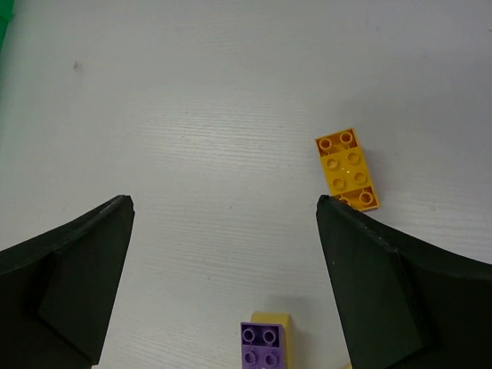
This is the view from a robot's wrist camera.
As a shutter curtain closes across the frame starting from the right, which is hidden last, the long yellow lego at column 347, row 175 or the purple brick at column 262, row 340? the purple brick
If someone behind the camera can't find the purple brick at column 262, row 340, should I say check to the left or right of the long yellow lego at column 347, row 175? left
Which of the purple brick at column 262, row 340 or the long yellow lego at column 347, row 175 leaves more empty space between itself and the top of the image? the purple brick
